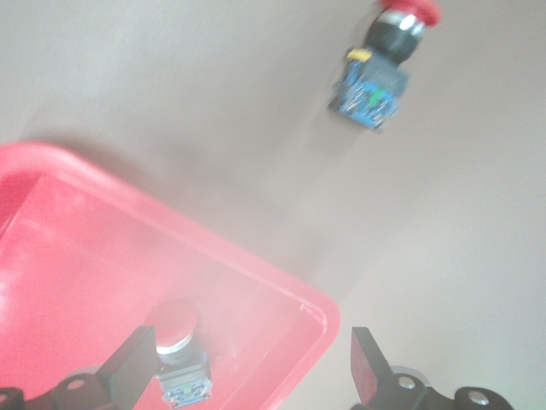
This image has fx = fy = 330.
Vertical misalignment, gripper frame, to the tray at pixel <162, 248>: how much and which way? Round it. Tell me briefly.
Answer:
3 centimeters up.
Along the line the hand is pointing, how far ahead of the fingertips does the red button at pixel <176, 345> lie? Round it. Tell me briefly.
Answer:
About 6 centimeters, forward only.
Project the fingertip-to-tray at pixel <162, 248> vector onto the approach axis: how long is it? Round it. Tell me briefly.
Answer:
7 centimeters in the pointing direction.
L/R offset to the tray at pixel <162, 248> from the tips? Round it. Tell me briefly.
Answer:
Looks like 7 centimeters to the left.
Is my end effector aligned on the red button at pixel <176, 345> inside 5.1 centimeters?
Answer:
Nope.
